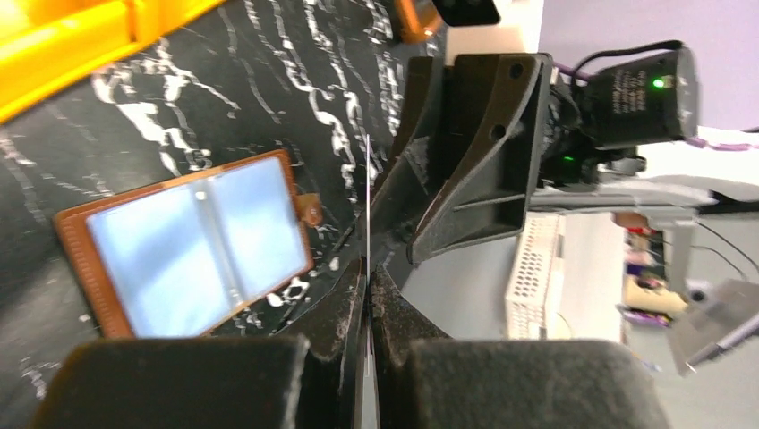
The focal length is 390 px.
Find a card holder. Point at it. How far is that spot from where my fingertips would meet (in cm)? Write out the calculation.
Where the fingertips would meet: at (366, 264), depth ~ 14.9 cm
Card holder: at (185, 246), depth ~ 24.3 cm
Forward = object depth - fingertip depth = 24.3 - 14.9 = 9.4 cm
Right of the fingertips ~ -11.5 cm
Down from the fingertips ~ 0.0 cm
Straight-line distance = sqrt(forward**2 + right**2 + down**2) = sqrt(9.4**2 + (-11.5)**2 + 0.0**2) = 14.9 cm
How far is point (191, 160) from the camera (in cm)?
25.3
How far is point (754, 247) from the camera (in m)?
0.70
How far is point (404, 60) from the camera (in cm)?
47.7
